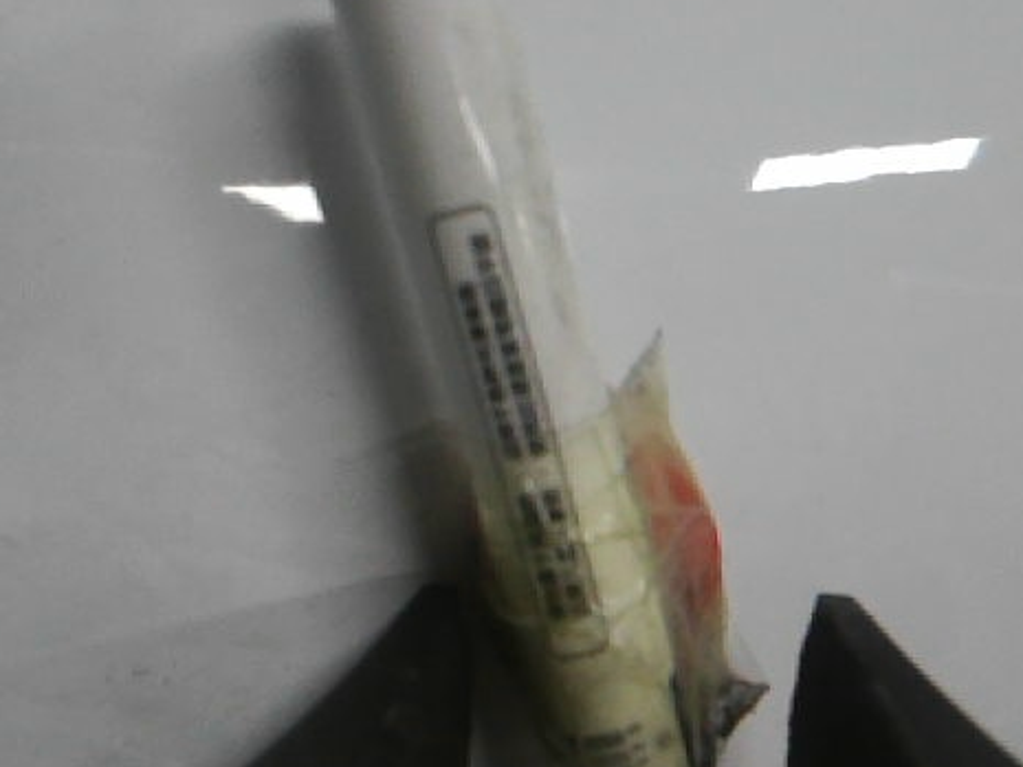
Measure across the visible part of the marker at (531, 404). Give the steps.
Real size ≈ 1.5 cm
Edges: (451, 425), (603, 386)
Size in the image = √((603 − 451)² + (425 − 386)²) = 157 px
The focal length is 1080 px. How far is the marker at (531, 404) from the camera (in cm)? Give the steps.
Distance from the camera = focal length × real size / size in the image = 1080 × 1.5 / 157 = 10.3 cm
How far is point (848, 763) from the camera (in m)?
0.093
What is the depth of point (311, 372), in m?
0.110
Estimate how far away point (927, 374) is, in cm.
14.4
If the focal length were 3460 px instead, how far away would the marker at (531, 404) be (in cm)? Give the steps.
Distance from the camera = focal length × real size / size in the image = 3460 × 1.5 / 157 = 33.1 cm
